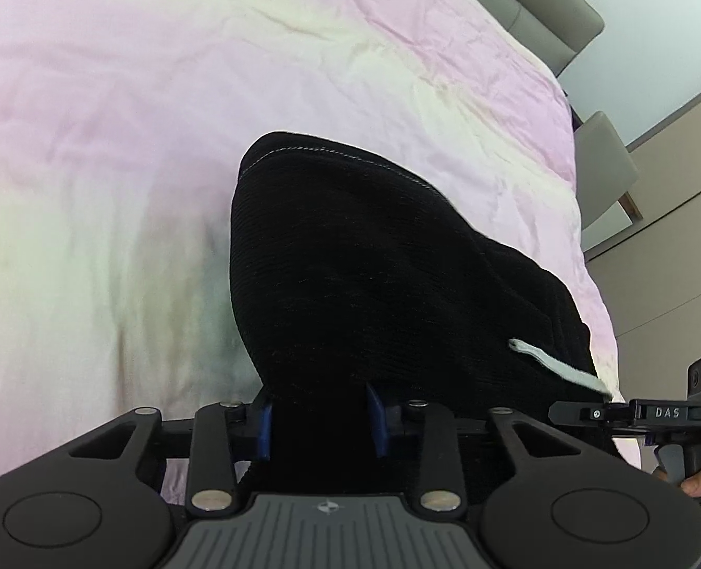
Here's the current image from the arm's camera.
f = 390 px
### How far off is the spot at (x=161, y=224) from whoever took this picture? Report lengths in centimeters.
~20.9 cm

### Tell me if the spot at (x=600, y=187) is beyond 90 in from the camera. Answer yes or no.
no

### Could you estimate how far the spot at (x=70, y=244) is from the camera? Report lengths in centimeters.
~16.9 cm

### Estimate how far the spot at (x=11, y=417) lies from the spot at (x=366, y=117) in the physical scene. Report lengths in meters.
~0.409 m

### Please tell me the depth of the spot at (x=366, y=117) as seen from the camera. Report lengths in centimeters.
~40.1 cm

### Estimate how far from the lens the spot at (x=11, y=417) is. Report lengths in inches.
~4.6 in

